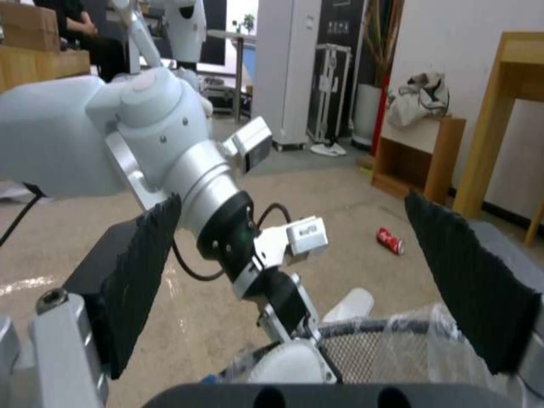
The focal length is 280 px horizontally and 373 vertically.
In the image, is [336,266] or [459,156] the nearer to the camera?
[336,266]

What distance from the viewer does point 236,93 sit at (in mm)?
3357

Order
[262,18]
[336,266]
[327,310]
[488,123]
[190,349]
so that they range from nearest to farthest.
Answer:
[190,349] < [327,310] < [336,266] < [488,123] < [262,18]

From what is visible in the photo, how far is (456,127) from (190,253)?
1672 mm

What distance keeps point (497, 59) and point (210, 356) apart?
5.666 ft

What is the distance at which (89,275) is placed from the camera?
2.95 inches

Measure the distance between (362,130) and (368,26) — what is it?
0.79 m

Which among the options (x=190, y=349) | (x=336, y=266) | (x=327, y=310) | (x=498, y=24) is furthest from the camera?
(x=498, y=24)

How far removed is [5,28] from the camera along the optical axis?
133.7 cm

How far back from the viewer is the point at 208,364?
0.71m

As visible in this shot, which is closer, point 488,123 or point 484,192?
point 488,123

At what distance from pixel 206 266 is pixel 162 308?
8.13 inches

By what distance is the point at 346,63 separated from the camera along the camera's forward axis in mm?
2688

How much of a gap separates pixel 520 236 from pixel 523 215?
7.77 inches

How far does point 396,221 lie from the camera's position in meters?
1.55

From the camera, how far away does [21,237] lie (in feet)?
3.43

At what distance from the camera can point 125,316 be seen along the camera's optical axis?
0.262ft

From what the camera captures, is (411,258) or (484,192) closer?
(411,258)

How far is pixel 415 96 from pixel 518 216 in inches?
33.59

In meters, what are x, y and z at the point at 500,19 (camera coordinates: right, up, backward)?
(1.441, 0.882, -1.752)

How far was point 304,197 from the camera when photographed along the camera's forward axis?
1690 millimetres

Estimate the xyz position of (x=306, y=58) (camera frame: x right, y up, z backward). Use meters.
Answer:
(0.284, 0.931, -2.346)

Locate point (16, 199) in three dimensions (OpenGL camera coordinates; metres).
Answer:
(-1.182, 0.017, -1.259)
